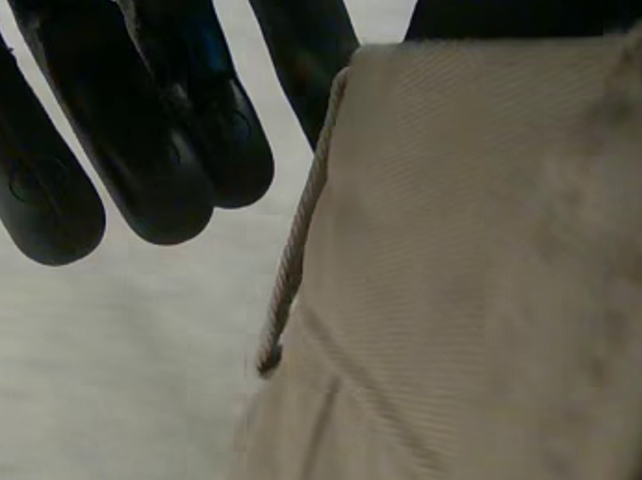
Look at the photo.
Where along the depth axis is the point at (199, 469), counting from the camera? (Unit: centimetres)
60 centimetres

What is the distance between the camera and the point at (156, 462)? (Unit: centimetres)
60 centimetres

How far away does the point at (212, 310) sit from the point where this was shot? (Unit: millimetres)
655 millimetres

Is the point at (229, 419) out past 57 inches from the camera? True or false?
false

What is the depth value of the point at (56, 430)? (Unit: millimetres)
592 millimetres

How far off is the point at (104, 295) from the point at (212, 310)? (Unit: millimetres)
98 millimetres

